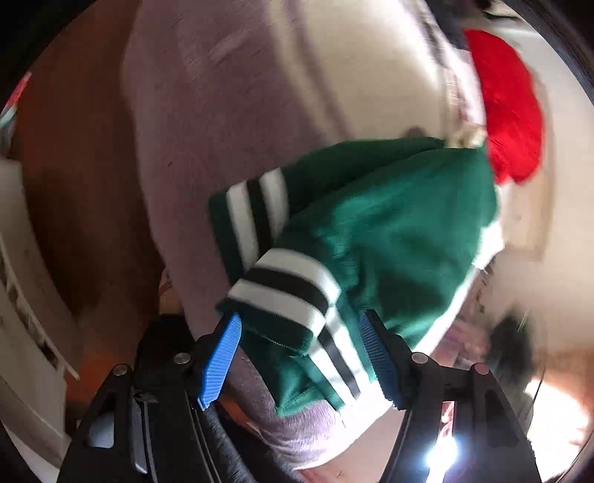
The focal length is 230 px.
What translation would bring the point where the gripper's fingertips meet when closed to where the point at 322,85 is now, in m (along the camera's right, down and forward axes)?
(0.019, -0.175, 0.027)

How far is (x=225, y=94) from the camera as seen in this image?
0.393ft

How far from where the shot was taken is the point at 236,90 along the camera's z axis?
123mm

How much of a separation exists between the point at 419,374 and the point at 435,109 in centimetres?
42.8

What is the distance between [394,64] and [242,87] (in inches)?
8.85

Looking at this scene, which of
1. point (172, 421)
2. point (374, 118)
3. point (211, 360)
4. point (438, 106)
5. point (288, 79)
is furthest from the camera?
point (438, 106)

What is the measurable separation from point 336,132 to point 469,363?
6.218ft

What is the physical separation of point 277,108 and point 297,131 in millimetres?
24

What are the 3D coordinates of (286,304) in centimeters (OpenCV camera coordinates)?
(-0.7, 2.7, 11.4)

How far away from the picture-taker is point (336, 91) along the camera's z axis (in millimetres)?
169

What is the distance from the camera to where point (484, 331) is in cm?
133.8

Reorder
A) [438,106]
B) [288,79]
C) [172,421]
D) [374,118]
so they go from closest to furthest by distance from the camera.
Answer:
1. [172,421]
2. [288,79]
3. [374,118]
4. [438,106]

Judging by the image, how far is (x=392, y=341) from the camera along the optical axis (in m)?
0.083

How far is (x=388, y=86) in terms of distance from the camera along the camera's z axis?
0.208 m

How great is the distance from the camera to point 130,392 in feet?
0.158

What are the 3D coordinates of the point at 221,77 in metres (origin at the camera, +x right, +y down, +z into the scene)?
(-0.052, -0.114, 0.114)

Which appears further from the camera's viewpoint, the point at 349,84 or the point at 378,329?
the point at 349,84

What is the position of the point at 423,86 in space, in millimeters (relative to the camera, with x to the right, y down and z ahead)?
(202, -267, 261)

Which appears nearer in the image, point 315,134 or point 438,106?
point 315,134

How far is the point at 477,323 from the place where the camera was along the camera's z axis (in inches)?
54.82

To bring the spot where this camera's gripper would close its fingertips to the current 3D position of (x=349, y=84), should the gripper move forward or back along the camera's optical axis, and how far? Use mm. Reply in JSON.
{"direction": "forward", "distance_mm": 45}

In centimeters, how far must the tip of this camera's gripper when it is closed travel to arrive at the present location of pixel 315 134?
13.4

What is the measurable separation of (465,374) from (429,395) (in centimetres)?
2.7

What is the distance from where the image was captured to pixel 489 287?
1.328 meters

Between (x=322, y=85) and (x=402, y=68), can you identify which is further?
(x=402, y=68)

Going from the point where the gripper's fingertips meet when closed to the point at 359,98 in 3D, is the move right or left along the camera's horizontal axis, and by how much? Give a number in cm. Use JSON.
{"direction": "right", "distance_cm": 6.0}

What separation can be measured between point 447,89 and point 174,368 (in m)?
0.606
